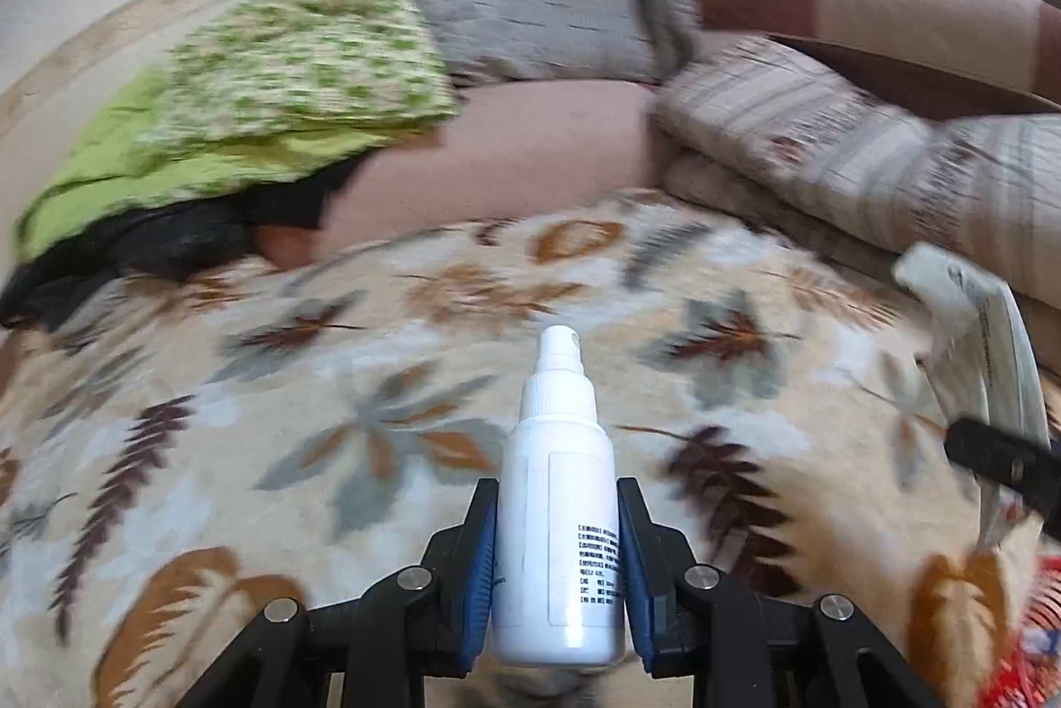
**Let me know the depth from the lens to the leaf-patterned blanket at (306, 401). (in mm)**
274 millimetres

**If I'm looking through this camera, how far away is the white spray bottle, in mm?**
93 millimetres

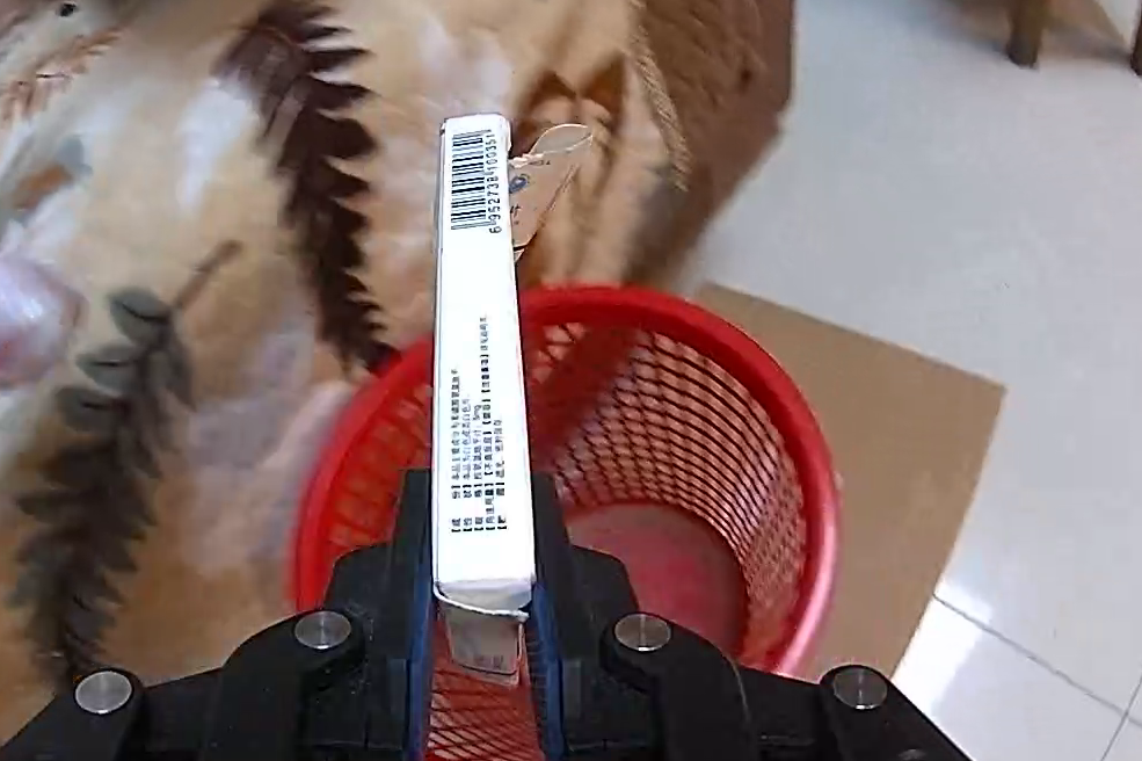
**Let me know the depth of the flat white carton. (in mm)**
116 millimetres

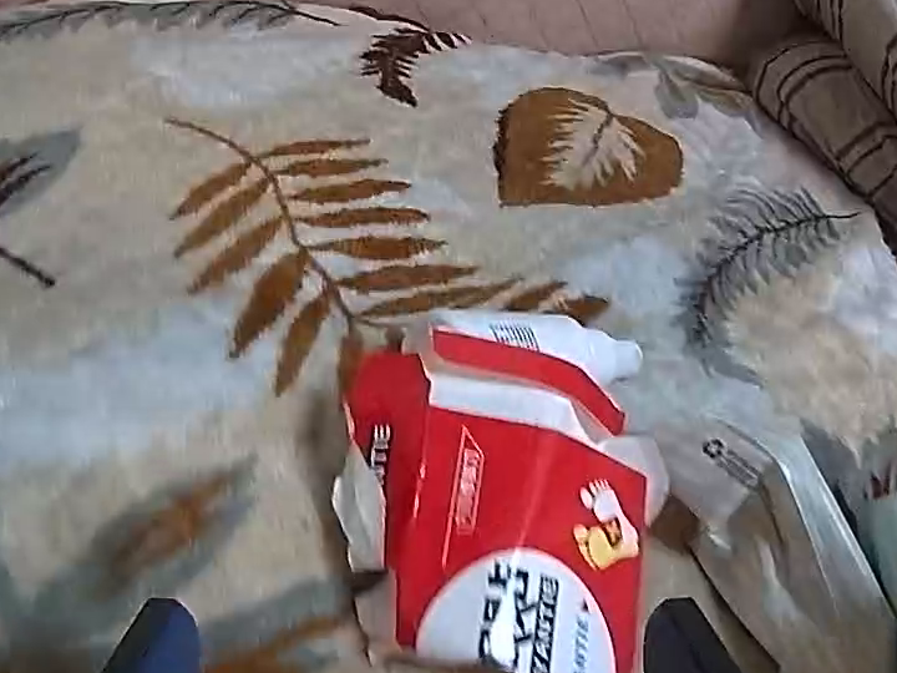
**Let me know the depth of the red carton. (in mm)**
176 millimetres

